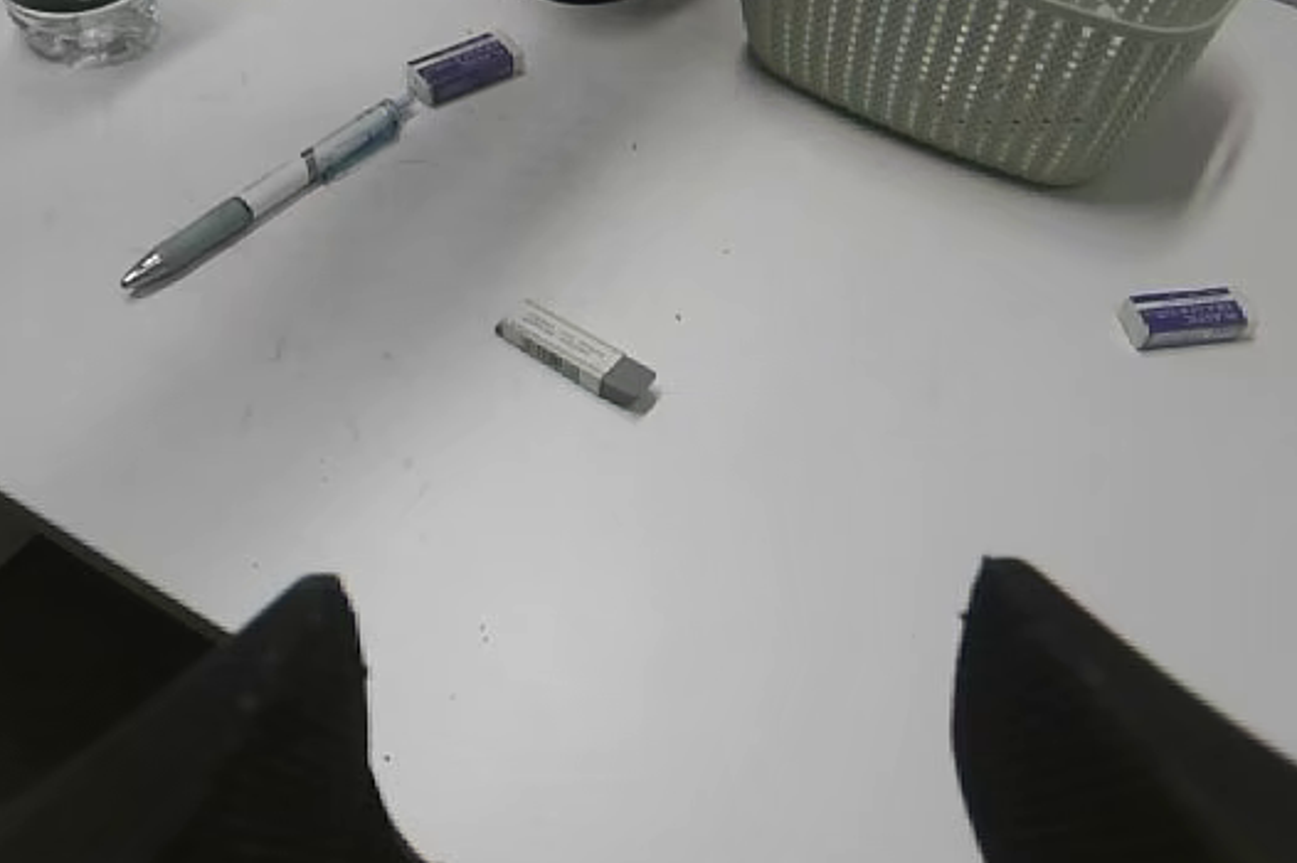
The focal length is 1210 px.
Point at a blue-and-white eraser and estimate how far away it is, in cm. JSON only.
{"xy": [1204, 314], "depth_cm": 46.6}
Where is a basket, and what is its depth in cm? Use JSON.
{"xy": [1002, 13], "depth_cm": 45.7}
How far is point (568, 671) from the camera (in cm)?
36.4
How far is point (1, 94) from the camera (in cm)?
50.0
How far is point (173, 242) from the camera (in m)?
0.447
